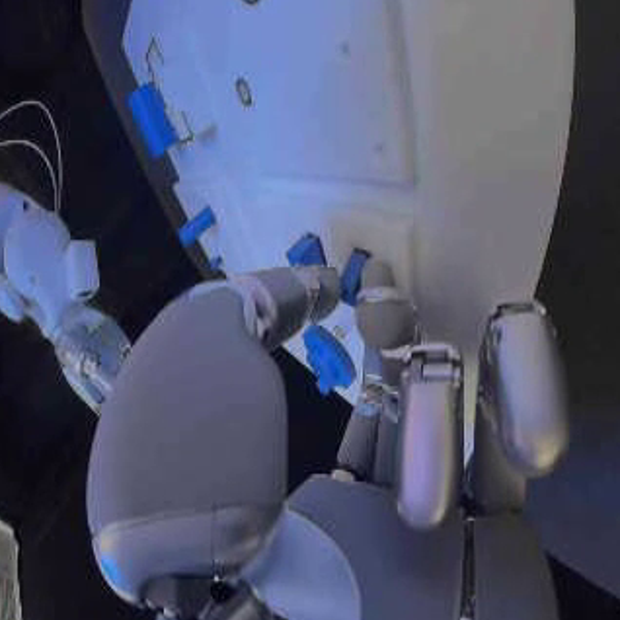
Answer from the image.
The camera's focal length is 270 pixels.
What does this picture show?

Your grey robotic hand is reaching over a pale panel with several small coloured parts on it, with part of another robot visible at the left.

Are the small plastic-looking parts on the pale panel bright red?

No, they're blue.

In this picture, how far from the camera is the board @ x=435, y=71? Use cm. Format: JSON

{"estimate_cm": 6.0}

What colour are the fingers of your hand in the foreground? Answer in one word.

Grey

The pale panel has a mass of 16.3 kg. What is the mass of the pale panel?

16.3 kg

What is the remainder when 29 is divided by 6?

The remainder is 5.

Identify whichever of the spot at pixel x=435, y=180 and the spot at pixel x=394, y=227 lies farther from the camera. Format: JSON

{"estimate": "spot at pixel x=394, y=227"}

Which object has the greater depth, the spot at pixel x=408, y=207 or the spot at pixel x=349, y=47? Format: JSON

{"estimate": "spot at pixel x=408, y=207"}

